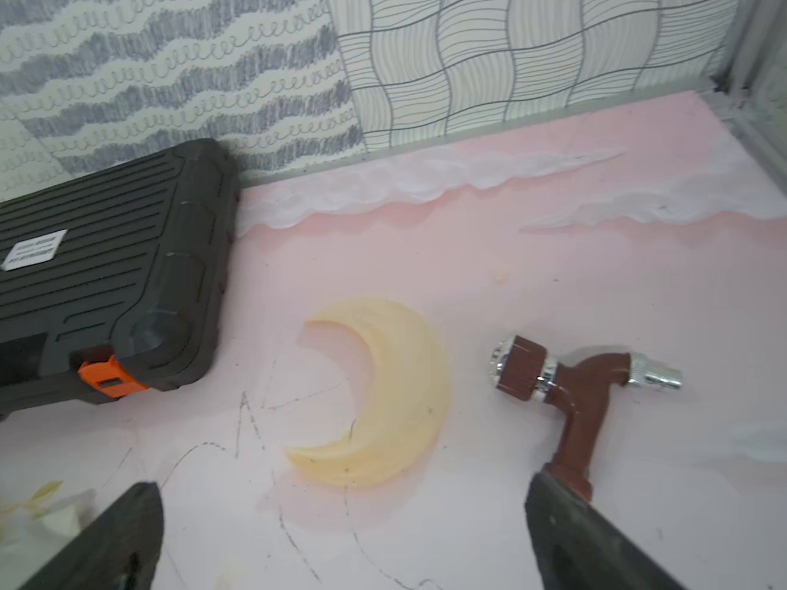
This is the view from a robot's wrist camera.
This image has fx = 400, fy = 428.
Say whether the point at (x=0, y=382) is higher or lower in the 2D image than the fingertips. higher
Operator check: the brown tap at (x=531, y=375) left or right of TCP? right
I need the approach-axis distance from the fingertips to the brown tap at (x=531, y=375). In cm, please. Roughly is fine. about 14 cm
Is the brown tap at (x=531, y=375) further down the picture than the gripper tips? no
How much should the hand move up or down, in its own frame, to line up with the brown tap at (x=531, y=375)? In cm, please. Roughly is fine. 8 cm down
